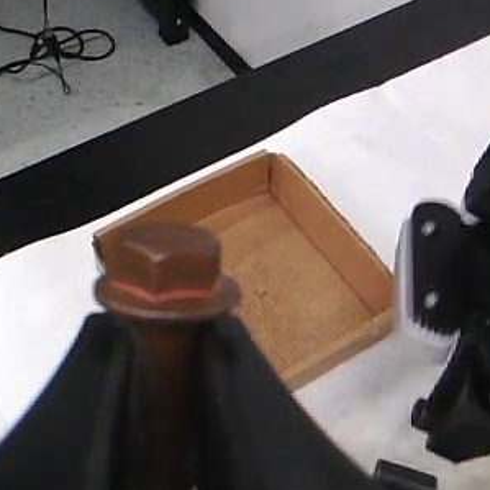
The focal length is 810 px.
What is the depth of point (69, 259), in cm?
58.8
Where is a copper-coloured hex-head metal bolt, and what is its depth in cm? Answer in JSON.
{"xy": [163, 282], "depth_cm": 10.4}
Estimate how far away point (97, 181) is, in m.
0.642
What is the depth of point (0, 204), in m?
0.629
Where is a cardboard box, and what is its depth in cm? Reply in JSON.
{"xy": [315, 285], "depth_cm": 57.2}
